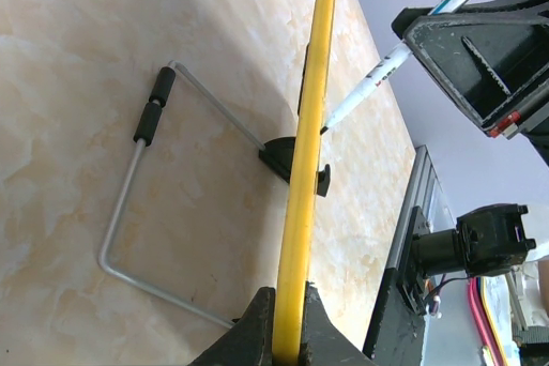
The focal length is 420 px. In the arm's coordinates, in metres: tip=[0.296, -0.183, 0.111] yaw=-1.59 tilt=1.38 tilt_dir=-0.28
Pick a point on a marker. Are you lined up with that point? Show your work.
Marker: at (454, 1)
Where the gripper would land if lowered vertically: (125, 327)
Gap right in the picture ≈ 0.072 m
Gap up in the picture ≈ 0.173 m
Picture right, in the arm's axes = (cos(yaw), sin(yaw)) = (cos(-1.59), sin(-1.59)) = (-0.019, -1.000)
Picture up, in the arm's axes = (-sin(yaw), cos(yaw)) = (1.000, -0.019)
Move = gap right × picture right + gap up × picture up = 0.072 × (-0.019, -1.000) + 0.173 × (1.000, -0.019) = (0.172, -0.075) m
Target = tip + move = (0.296, -0.183) + (0.172, -0.075) = (0.468, -0.258) m
Distance to move = √(0.172² + (-0.075)²) = 0.188 m
Lined up (within 0.02 m)? 0.188 ≥ 0.02, so no
